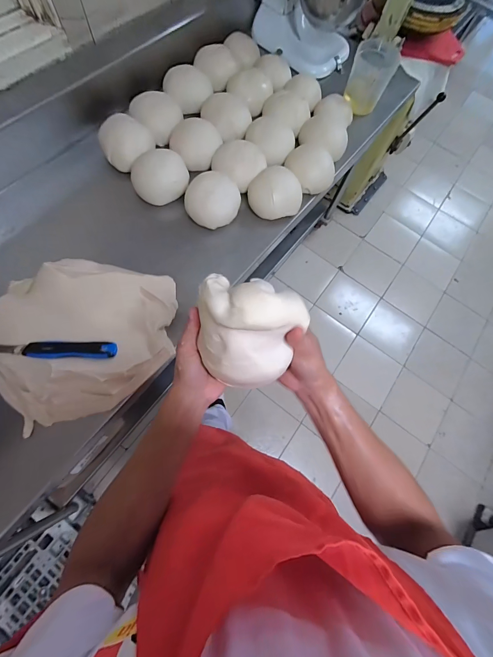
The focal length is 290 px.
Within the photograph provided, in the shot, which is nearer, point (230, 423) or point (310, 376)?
point (310, 376)

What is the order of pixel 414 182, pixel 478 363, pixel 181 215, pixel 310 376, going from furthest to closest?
pixel 414 182
pixel 478 363
pixel 181 215
pixel 310 376

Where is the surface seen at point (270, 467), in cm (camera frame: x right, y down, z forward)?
(3.7, 21.7, 44.8)

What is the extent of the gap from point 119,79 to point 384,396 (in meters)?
1.670

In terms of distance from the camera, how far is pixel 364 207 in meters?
1.931

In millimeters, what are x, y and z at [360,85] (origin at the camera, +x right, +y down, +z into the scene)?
(378, -802, 948)

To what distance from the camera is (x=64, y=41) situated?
2.305ft

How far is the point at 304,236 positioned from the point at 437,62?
0.917 meters

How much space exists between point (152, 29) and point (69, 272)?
800 mm

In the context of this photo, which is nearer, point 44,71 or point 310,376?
point 310,376

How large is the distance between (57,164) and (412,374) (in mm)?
1758

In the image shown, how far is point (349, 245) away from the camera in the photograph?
5.981 ft

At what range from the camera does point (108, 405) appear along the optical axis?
0.599 m

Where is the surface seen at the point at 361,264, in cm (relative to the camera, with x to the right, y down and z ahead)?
(71.2, -39.9, 178.2)

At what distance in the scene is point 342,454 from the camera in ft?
1.237

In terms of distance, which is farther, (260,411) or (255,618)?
(260,411)

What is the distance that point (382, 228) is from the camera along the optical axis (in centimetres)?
191.6

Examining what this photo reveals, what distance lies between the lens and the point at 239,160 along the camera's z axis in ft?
2.655

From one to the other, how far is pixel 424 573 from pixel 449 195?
2539 mm

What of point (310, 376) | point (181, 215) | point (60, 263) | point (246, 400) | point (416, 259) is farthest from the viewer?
point (416, 259)

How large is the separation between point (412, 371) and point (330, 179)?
3.861ft

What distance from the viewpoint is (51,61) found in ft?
2.309

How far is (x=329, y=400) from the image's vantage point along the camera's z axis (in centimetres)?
37.8
